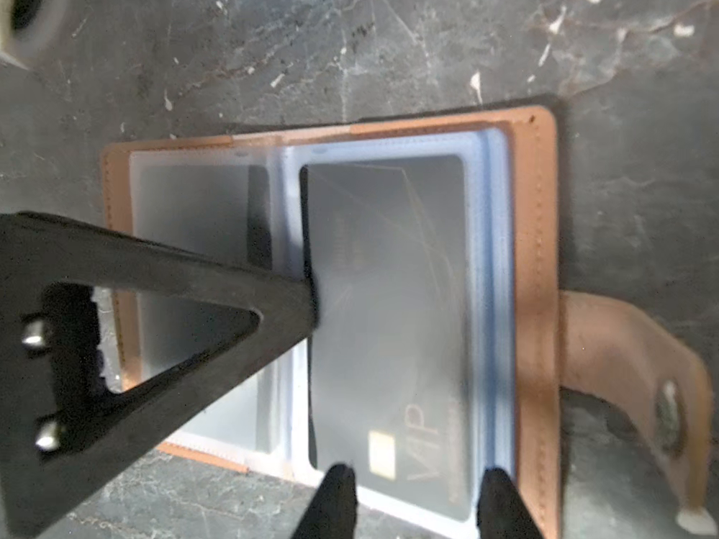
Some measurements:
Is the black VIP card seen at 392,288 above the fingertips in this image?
yes

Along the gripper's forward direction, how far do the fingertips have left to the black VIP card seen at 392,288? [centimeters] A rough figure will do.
approx. 5 cm

